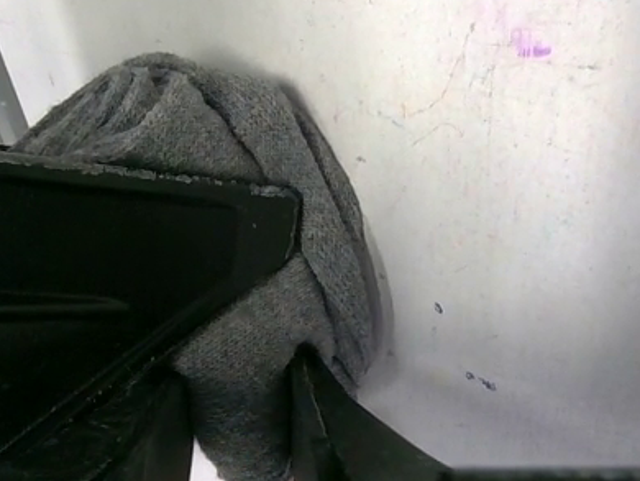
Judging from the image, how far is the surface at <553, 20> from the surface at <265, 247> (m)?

Approx. 0.059 metres

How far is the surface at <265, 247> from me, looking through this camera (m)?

Approx. 0.117 metres

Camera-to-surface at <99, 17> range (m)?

Approx. 0.155 metres

